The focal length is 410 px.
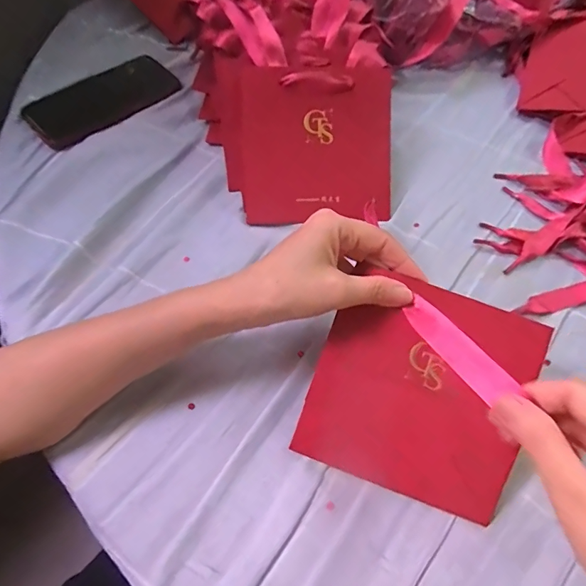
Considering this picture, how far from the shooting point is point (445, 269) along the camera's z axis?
1.229ft

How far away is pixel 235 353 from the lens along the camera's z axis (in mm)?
324

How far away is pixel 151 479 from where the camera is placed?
27.9 cm

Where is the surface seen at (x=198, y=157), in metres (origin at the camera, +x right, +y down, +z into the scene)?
(-0.101, -0.145, 0.438)

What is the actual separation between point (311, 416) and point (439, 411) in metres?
0.09

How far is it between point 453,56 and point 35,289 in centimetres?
54.7

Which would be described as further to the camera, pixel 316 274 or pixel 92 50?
pixel 92 50

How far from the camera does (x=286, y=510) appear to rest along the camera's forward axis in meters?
0.27

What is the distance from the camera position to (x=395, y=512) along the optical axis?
0.898ft

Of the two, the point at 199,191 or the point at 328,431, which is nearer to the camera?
the point at 328,431

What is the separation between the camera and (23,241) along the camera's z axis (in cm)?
37.1

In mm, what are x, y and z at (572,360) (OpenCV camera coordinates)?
(227, 55, 334)

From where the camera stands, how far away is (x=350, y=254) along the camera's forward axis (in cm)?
28.1

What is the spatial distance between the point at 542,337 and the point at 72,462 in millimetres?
328

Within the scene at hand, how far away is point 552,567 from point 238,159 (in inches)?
15.67

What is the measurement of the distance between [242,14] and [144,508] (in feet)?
1.36

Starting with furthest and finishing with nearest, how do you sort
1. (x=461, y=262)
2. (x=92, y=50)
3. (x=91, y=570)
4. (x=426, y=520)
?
(x=92, y=50)
(x=91, y=570)
(x=461, y=262)
(x=426, y=520)

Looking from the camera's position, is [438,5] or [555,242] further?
[438,5]

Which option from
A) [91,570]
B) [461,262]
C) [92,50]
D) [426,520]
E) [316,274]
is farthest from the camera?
[92,50]

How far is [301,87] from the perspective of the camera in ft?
1.23

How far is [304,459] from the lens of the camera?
0.29 metres

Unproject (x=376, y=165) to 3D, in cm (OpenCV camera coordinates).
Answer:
(8.0, -12.2, 39.3)

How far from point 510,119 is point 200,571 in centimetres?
54.6
